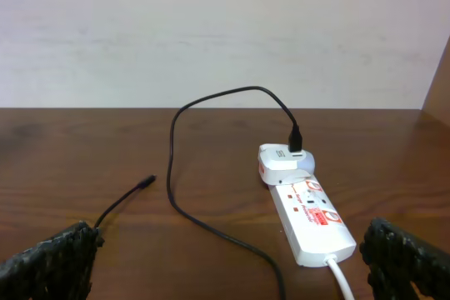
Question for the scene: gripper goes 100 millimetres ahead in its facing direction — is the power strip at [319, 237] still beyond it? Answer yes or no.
yes
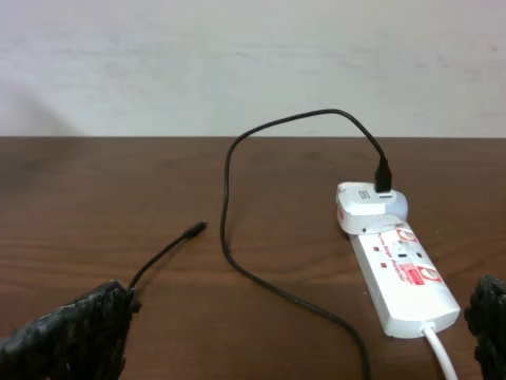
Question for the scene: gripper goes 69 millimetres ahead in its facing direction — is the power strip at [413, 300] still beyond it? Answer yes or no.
yes
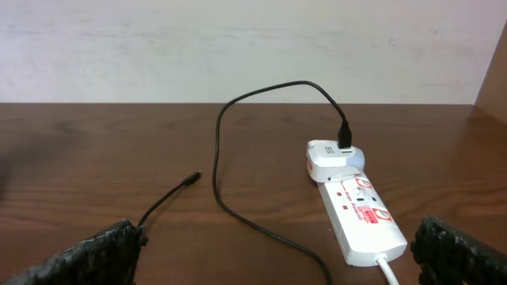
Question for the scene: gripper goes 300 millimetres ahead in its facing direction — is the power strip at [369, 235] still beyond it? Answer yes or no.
no
